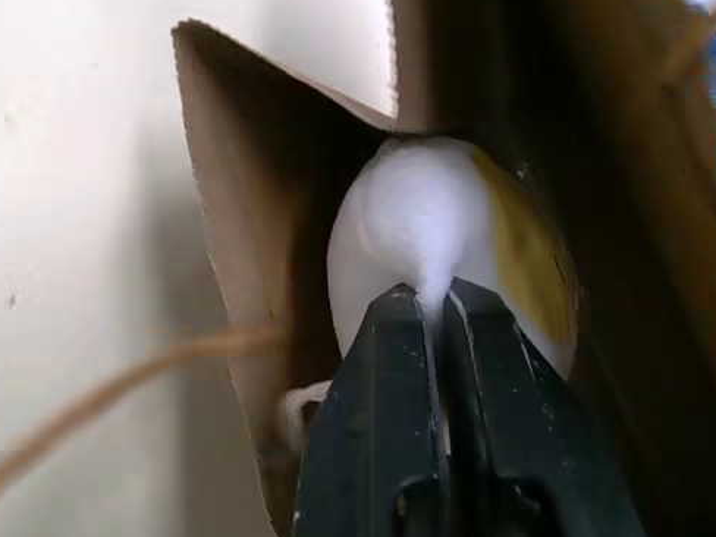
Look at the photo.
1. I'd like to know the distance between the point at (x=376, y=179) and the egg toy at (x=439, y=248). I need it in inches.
0.8 inches
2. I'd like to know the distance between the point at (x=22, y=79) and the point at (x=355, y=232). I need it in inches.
4.2 inches
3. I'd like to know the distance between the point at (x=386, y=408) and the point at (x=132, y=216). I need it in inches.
4.6 inches
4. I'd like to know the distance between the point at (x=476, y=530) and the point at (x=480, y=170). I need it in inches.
2.6 inches
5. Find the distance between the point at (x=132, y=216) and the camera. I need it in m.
0.157 metres
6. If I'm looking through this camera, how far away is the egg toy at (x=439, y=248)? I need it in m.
0.093 metres
